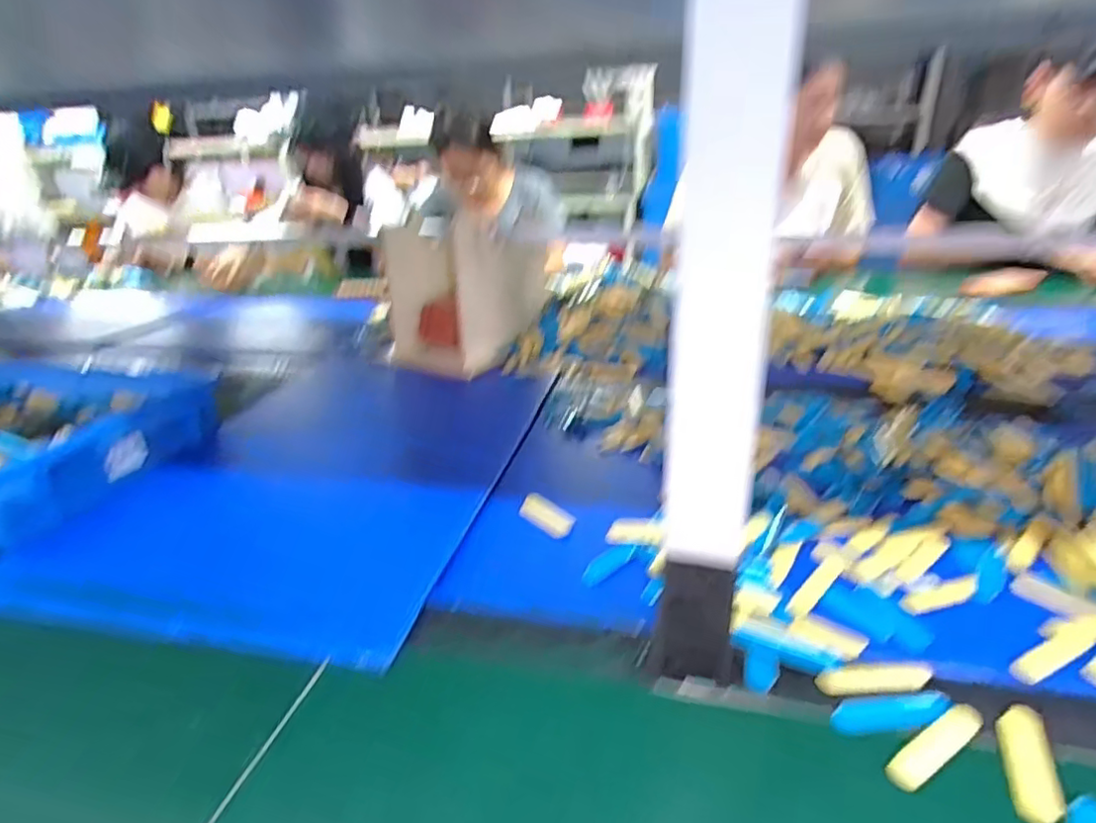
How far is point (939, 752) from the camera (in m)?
0.315
